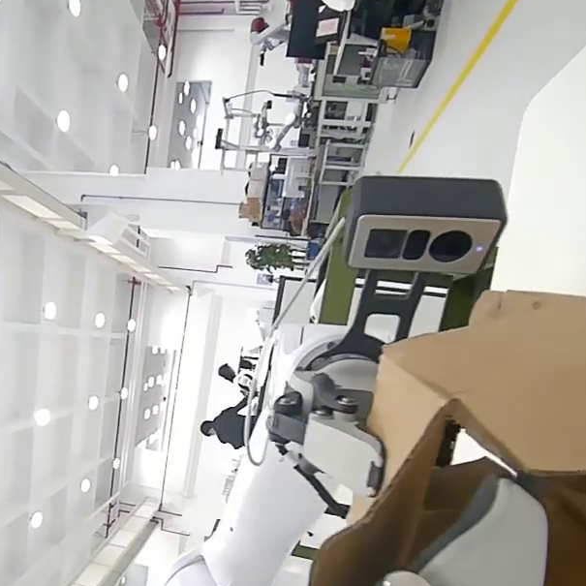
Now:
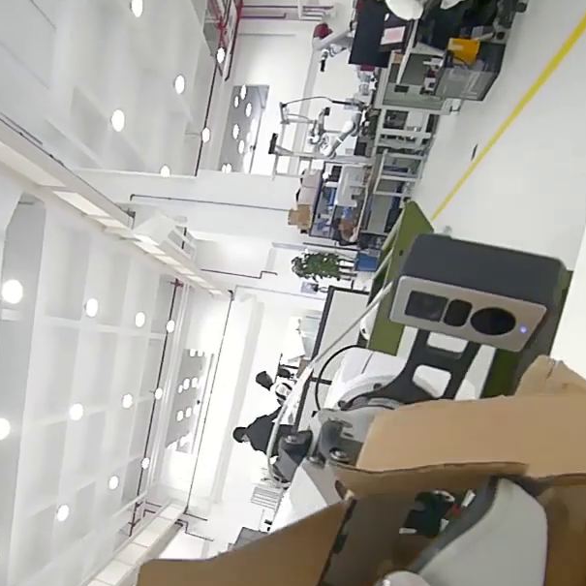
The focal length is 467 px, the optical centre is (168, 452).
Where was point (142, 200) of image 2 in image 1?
[94, 201]
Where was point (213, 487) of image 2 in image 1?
[185, 482]
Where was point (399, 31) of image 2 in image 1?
[333, 23]
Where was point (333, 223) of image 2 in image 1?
[283, 214]
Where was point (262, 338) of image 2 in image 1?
[222, 331]
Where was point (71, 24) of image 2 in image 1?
[9, 26]
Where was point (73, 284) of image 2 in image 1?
[29, 288]
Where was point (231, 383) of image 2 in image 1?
[196, 378]
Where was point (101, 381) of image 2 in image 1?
[65, 384]
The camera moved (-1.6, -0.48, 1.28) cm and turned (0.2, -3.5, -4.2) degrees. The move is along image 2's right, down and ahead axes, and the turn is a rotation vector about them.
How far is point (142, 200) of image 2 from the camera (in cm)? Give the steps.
Match in image 1: (94, 201)
Lens distortion: small
Without the rotation = (94, 201) rotated by (-0.2, 3.5, 4.2) degrees = (141, 201)
Parallax in x = 141 - 142 = -1 px, too small to triangulate
Depth by eye: about 552.9 cm
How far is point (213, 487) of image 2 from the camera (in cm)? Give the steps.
Match in image 1: (185, 482)
Lens distortion: small
Without the rotation = (185, 482) rotated by (-0.2, 3.5, 4.2) degrees = (211, 486)
Parallax in x = 211 - 213 = -2 px, too small to triangulate
Depth by eye: about 676.0 cm
